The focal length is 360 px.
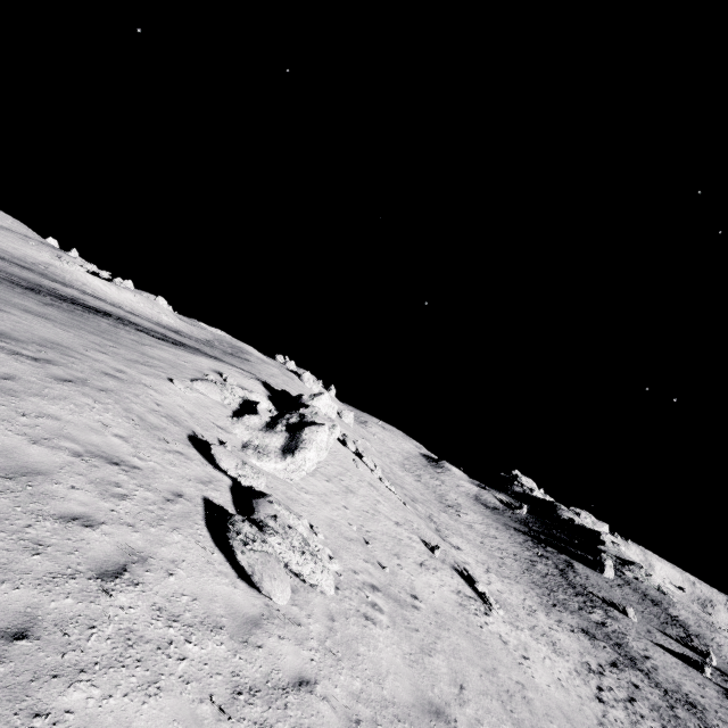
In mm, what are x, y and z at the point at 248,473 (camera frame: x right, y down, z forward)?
(-3273, 3112, 10320)

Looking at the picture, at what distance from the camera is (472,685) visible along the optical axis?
10164mm

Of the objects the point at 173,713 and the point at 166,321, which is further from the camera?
the point at 166,321

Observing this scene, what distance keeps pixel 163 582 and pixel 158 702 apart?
1677mm

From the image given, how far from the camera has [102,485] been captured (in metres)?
6.33

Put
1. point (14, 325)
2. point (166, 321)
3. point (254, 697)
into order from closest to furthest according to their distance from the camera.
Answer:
point (254, 697) → point (14, 325) → point (166, 321)

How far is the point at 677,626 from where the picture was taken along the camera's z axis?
169 feet

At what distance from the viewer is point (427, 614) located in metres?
12.6

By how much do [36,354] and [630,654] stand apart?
156 ft

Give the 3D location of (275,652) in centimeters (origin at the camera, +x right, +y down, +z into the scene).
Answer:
(-139, 456, 576)

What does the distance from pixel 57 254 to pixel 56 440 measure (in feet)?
161

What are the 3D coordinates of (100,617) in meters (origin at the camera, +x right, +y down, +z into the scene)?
(-3.04, 2.92, 4.20)

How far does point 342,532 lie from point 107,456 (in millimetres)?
9149

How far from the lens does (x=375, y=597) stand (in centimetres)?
1074

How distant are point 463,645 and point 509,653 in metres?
4.29

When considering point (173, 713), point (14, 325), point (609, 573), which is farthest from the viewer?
point (609, 573)

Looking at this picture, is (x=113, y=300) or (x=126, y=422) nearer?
(x=126, y=422)

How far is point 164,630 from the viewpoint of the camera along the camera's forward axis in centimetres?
464

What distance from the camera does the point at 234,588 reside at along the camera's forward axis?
6.34m

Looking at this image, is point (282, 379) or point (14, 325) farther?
point (282, 379)

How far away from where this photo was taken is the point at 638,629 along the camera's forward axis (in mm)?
43844

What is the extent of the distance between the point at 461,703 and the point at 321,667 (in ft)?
16.4

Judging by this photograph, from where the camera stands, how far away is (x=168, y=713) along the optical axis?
380 centimetres
